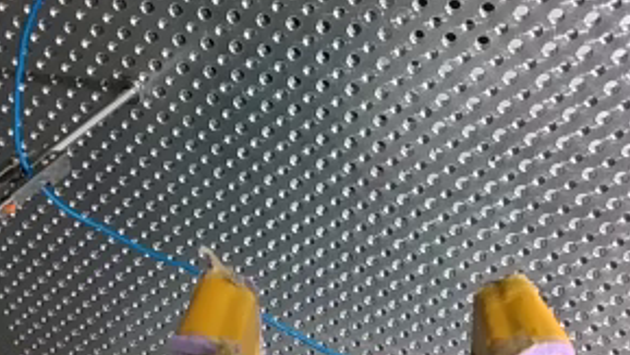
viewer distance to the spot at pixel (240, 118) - 18.5in
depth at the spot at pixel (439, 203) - 18.2in
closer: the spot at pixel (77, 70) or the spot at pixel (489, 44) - The spot at pixel (489, 44)
